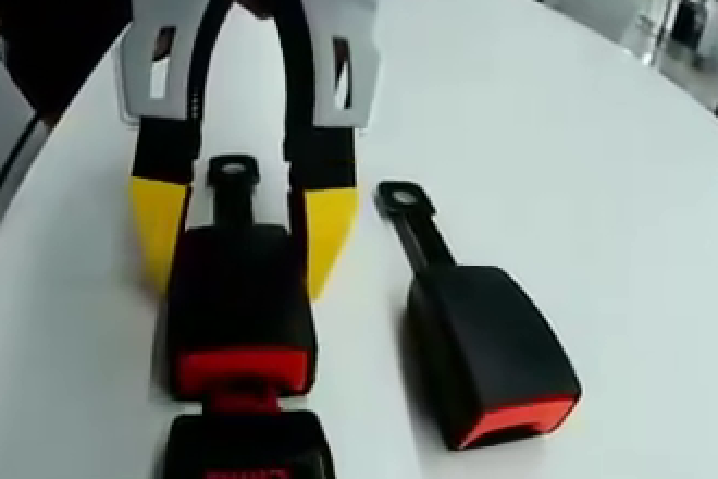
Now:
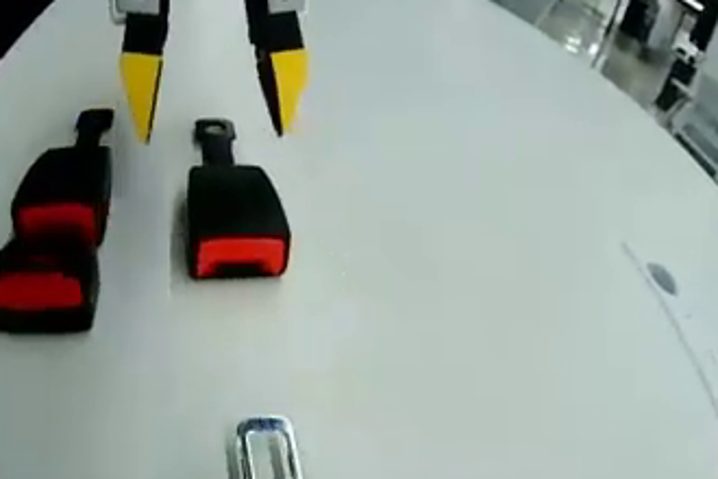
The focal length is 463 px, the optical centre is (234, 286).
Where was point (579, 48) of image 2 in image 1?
[637, 61]
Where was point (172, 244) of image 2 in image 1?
[405, 383]
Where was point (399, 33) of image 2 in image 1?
[522, 61]
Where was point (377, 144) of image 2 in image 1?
[572, 211]
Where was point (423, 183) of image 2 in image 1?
[628, 264]
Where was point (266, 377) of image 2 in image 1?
out of view
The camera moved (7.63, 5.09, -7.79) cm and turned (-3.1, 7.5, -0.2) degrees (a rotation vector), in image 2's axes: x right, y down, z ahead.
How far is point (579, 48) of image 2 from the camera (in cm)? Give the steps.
Match in image 1: (637, 61)
Lens distortion: too large to triangulate
Depth by eye ≈ 346.1 cm
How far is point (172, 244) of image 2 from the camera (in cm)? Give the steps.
Match in image 1: (405, 383)
Lens distortion: too large to triangulate
Depth by eye ≈ 25.2 cm
